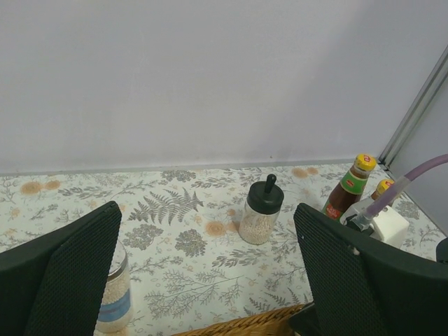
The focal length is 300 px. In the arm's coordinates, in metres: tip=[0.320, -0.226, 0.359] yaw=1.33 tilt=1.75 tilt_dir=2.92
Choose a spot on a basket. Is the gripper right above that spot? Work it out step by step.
Basket: pixel (266, 323)
Going straight down, the gripper lands: below the picture
Offset right in the picture ≈ 0.113 m
Offset up in the picture ≈ 0.076 m
Picture right, in the arm's axes = (cos(yaw), sin(yaw)) = (cos(1.33), sin(1.33)) = (0.238, 0.971)
Picture up, in the arm's axes = (-sin(yaw), cos(yaw)) = (-0.971, 0.238)
Move = offset right · picture right + offset up · picture up = 0.113 · (0.238, 0.971) + 0.076 · (-0.971, 0.238) = (-0.047, 0.128) m
Goal = tip + move = (0.320, -0.226) + (-0.047, 0.128) = (0.273, -0.098) m
Distance to move = √((-0.047)² + 0.128²) = 0.136 m
Lined up (within 0.02 m)? 0.136 ≥ 0.02, so no
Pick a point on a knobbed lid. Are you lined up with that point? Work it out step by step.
Knobbed lid: pixel (266, 194)
Going straight down, the gripper lands: below the picture
Offset right in the picture ≈ 0.128 m
Offset up in the picture ≈ 0.273 m
Picture right, in the arm's axes = (cos(yaw), sin(yaw)) = (cos(1.33), sin(1.33)) = (0.238, 0.971)
Picture up, in the arm's axes = (-sin(yaw), cos(yaw)) = (-0.971, 0.238)
Move = offset right · picture right + offset up · picture up = 0.128 · (0.238, 0.971) + 0.273 · (-0.971, 0.238) = (-0.235, 0.189) m
Goal = tip + move = (0.320, -0.226) + (-0.235, 0.189) = (0.085, -0.037) m
Distance to move = √((-0.235)² + 0.189²) = 0.302 m
Lined up (within 0.02 m)? 0.302 ≥ 0.02, so no
